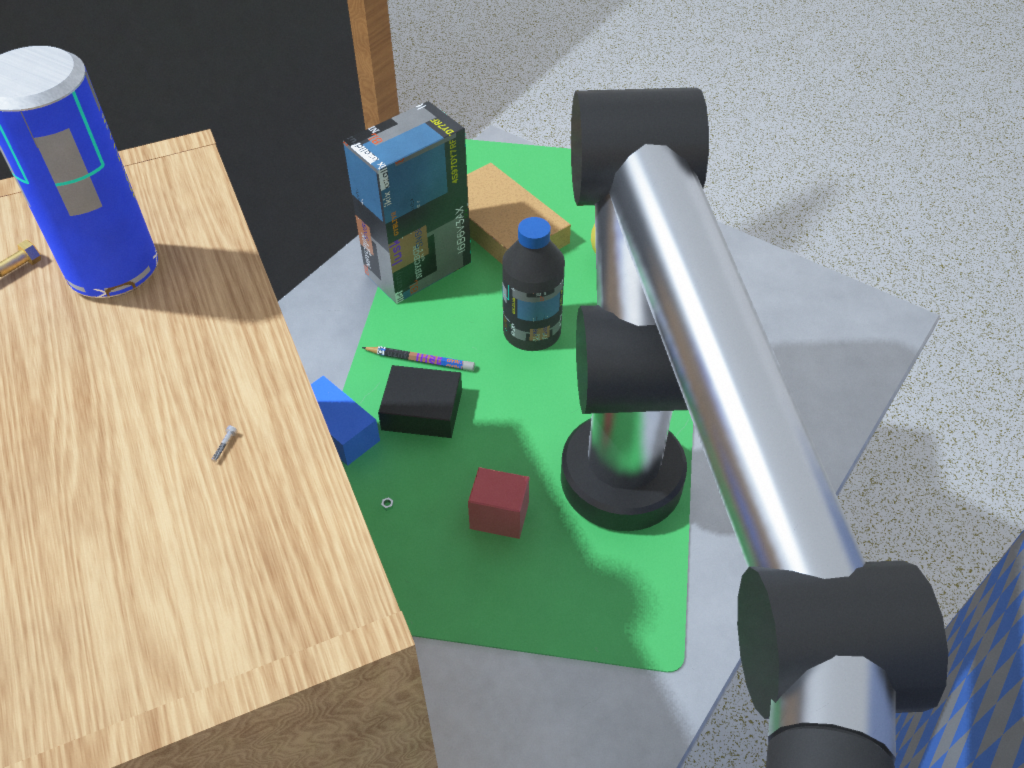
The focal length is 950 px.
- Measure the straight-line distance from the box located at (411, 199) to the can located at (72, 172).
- 47.1 centimetres
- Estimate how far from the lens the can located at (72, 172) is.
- 48.3 centimetres
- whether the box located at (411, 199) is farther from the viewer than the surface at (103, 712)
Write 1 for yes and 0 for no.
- 1
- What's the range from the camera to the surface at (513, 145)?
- 119.2 centimetres
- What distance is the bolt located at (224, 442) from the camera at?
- 48.2 centimetres
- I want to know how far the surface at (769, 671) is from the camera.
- 52.7 centimetres
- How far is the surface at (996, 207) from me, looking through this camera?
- 233.7 centimetres
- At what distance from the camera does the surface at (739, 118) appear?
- 257.4 centimetres
